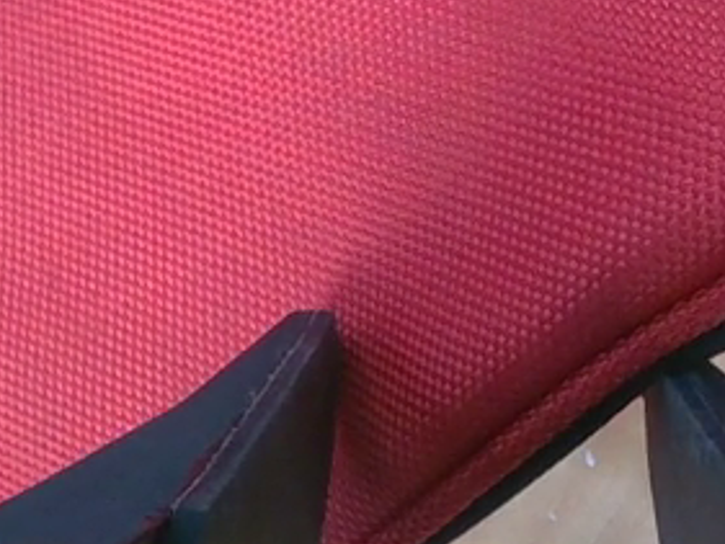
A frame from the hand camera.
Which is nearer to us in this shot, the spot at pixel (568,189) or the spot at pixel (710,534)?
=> spot at pixel (710,534)
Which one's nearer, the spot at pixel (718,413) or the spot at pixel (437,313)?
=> spot at pixel (718,413)
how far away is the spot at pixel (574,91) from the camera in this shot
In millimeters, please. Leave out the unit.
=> 126
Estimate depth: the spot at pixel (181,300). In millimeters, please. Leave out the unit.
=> 149
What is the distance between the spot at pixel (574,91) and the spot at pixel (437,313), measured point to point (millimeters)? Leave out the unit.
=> 31
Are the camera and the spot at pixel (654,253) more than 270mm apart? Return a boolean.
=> False
